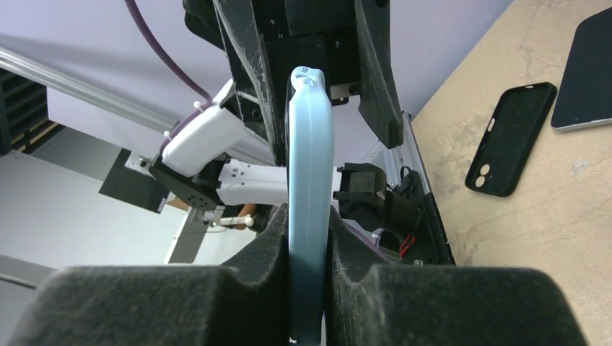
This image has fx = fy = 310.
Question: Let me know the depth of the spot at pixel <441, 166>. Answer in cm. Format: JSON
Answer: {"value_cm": 52.3}

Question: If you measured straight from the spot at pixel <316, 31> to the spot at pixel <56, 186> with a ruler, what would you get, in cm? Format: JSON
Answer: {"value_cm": 337.3}

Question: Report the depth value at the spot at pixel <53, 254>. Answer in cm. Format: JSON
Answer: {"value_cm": 241.9}

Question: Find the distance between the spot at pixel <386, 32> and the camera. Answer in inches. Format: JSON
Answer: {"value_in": 6.4}

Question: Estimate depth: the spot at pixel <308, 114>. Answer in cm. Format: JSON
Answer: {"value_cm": 8.2}

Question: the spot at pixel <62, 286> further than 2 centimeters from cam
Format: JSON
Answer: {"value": true}

